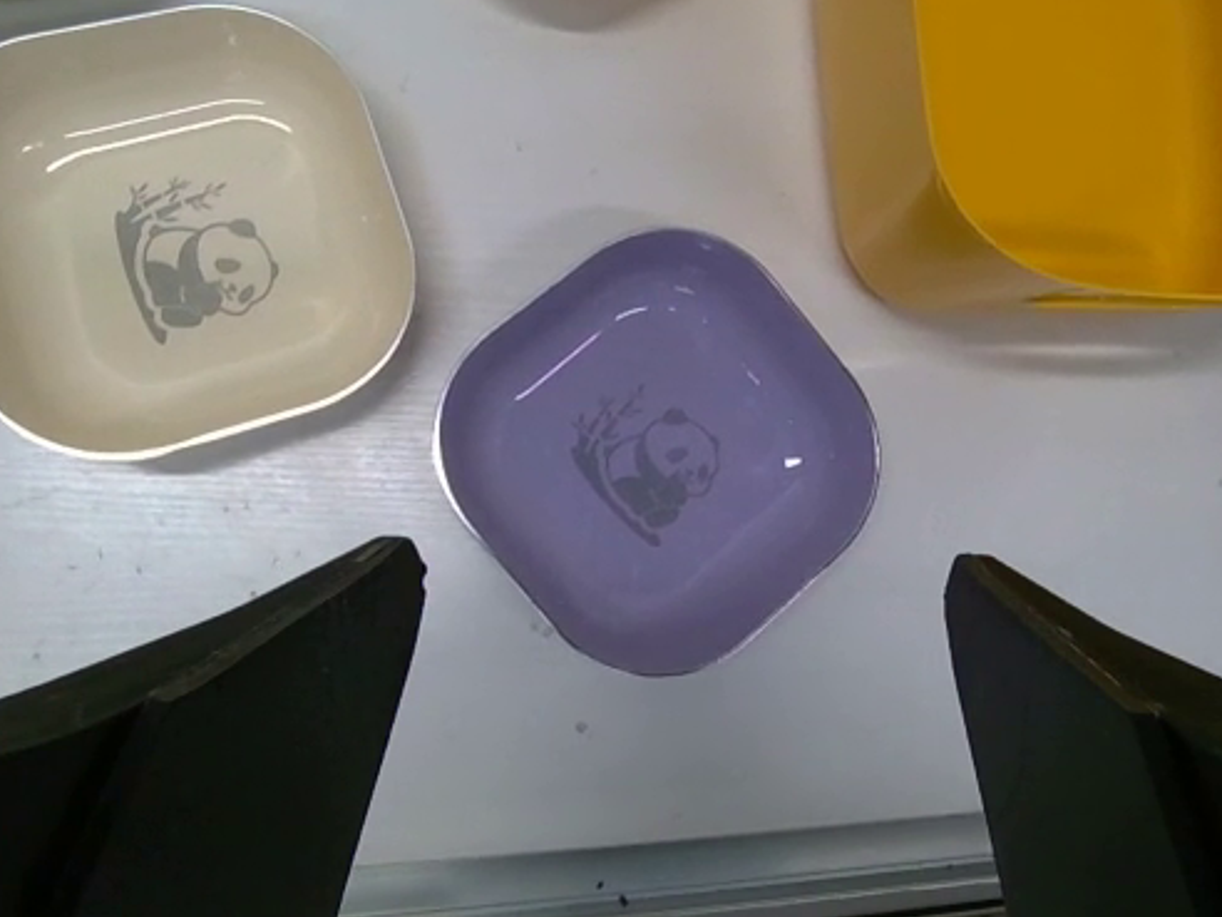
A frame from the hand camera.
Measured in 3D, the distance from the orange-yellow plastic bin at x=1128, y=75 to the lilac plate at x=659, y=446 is 279 mm.
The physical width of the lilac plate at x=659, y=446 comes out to 145 mm.
